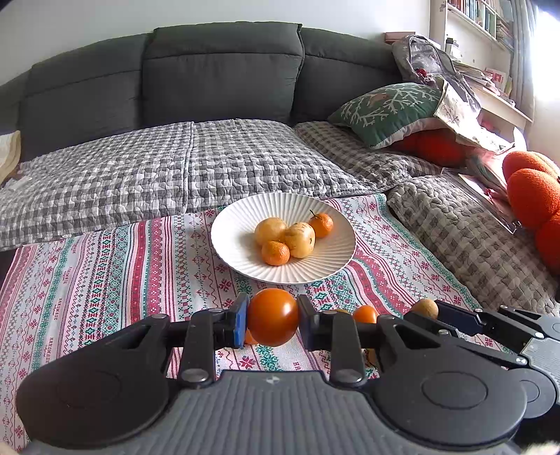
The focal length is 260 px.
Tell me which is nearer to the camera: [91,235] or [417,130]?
[91,235]

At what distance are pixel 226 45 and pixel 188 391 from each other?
40.61 inches

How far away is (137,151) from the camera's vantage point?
57.6 cm

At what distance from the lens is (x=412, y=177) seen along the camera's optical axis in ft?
1.750

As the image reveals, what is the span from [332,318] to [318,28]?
4.310 feet

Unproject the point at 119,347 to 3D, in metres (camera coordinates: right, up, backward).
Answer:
(-0.051, -0.036, -0.070)

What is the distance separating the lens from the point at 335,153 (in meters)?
0.692

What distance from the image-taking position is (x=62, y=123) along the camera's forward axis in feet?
2.220

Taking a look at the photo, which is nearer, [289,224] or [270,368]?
[270,368]

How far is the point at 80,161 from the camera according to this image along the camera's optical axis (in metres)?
0.568

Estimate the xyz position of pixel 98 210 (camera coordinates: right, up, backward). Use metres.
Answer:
(-0.328, 0.054, -0.411)

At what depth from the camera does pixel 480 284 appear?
0.325 meters

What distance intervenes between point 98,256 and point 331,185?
1.510 feet

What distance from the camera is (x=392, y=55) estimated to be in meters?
0.846

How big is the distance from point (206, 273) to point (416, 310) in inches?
10.72

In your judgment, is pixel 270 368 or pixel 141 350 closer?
pixel 141 350

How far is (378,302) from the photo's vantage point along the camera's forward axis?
12.97 inches
